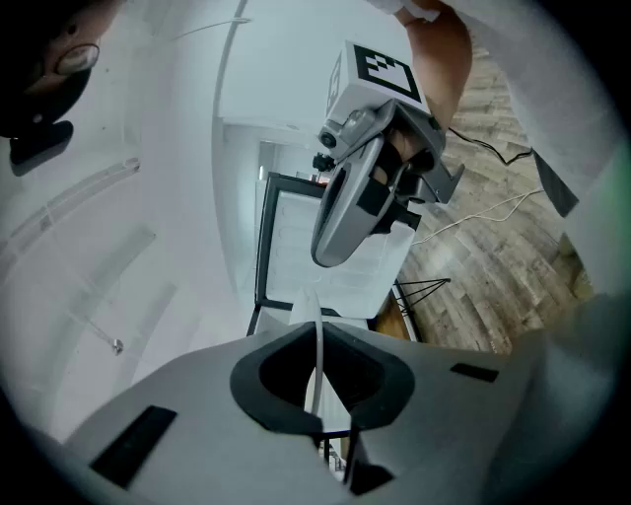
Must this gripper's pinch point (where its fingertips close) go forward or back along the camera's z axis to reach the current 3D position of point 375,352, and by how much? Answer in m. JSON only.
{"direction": "back", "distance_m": 0.045}

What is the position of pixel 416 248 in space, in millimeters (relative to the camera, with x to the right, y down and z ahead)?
(1188, -36, 1575)

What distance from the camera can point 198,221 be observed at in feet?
7.670

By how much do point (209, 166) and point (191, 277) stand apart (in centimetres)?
250.0

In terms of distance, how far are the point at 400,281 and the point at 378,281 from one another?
147.0 cm

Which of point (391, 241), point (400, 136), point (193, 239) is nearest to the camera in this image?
point (400, 136)

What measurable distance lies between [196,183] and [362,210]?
2.980 meters

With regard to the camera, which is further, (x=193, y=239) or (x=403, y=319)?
(x=193, y=239)

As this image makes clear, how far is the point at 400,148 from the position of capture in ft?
0.308

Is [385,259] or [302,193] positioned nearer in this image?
[302,193]

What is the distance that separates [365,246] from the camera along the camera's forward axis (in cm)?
51.4

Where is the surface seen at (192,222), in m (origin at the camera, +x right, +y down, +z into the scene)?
(-2.336, -0.544, 2.318)

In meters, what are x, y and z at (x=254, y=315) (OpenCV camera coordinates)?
(-0.254, 0.265, 0.561)

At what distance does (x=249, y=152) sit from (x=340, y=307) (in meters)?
3.692

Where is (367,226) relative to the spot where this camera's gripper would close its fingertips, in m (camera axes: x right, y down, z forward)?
(0.032, -0.073, 0.002)

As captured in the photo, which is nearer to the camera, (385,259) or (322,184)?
(322,184)

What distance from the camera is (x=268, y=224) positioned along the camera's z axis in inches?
17.63

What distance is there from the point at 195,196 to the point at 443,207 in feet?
11.724

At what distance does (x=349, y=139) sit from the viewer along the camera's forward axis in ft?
0.353

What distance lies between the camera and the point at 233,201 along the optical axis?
295.6 cm

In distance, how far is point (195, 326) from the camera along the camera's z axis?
3.143 metres

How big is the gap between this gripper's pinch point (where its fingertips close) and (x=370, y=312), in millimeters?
584

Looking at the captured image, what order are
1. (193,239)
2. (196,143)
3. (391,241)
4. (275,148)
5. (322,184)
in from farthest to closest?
(275,148) → (193,239) → (196,143) → (391,241) → (322,184)

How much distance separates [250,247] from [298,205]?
3.881 metres

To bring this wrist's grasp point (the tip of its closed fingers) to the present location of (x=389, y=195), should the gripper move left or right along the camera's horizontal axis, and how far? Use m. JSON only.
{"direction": "right", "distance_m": 0.047}

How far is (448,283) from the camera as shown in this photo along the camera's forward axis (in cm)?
110.5

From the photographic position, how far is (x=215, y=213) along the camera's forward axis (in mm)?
2332
